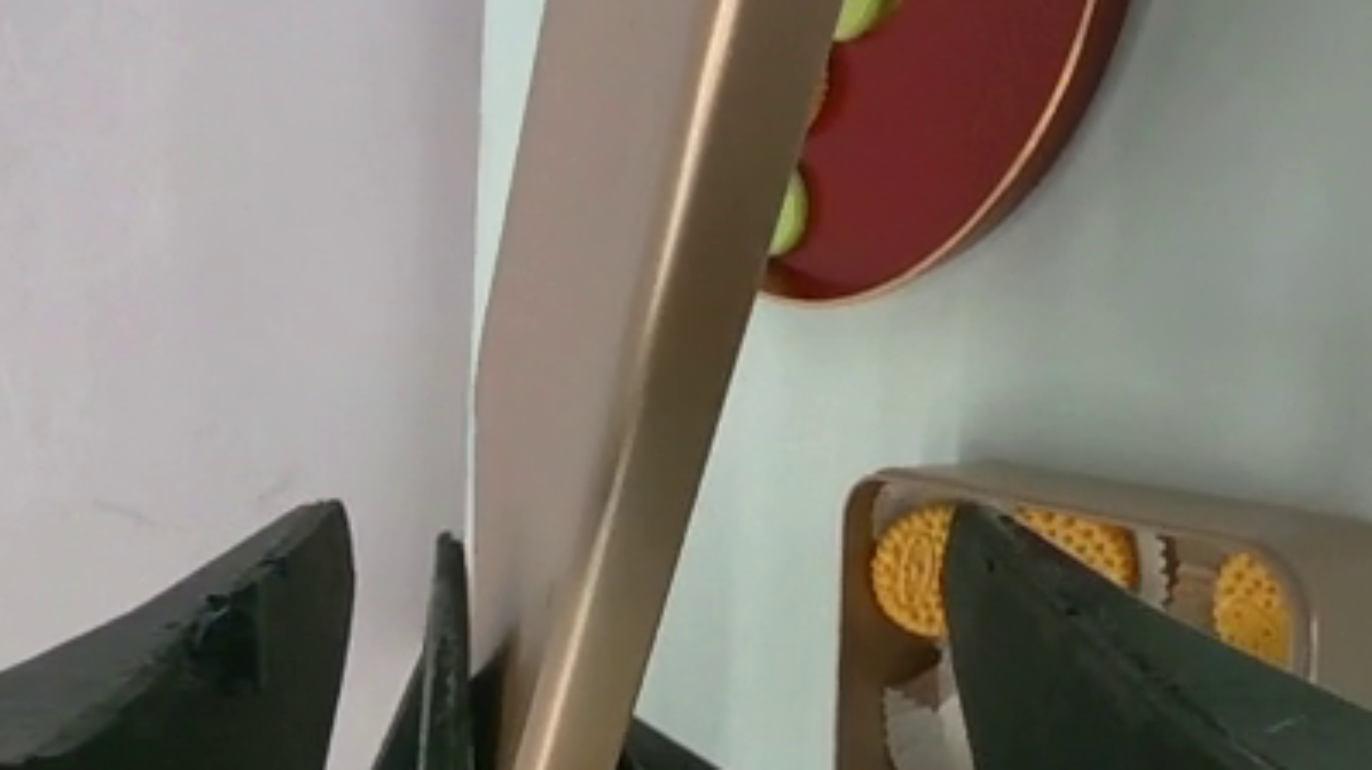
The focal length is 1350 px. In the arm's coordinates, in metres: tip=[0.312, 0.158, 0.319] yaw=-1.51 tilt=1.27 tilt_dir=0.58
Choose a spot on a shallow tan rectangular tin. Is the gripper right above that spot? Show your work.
Shallow tan rectangular tin: pixel (1349, 575)
Where the gripper would land: (647, 521)
Error right in the picture: about -0.081 m (as if seen from straight overhead; perspective puts the point's pixel right of the landing spot)
Error up in the picture: about -0.022 m
Picture right, in the arm's axes = (cos(yaw), sin(yaw)) = (cos(-1.51), sin(-1.51)) = (0.061, -0.998)
Picture up, in the arm's axes = (-sin(yaw), cos(yaw)) = (0.998, 0.061)
Move = error right * picture right + error up * picture up = -0.081 * (0.061, -0.998) + (-0.022) * (0.998, 0.061) = (-0.027, 0.079) m
New position = tip + move = (0.312, 0.158) + (-0.027, 0.079) = (0.285, 0.237) m
Distance to move = sqrt((-0.027)^2 + 0.079^2) = 0.083 m
Lined up (within 0.02 m)? 0.083 >= 0.02, so no
